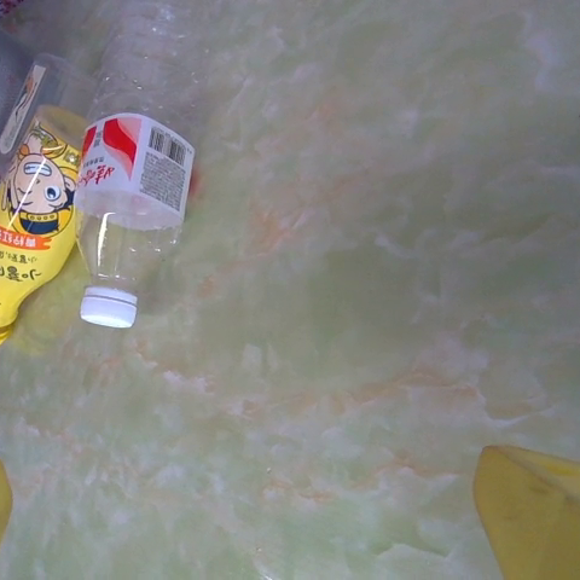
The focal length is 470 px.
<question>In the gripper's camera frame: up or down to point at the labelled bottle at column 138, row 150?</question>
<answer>up</answer>
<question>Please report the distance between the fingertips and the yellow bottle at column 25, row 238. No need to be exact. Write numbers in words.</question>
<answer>twelve inches</answer>
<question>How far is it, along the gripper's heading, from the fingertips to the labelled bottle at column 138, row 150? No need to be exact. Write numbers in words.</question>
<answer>eight inches</answer>
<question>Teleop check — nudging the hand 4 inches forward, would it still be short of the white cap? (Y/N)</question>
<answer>Y</answer>
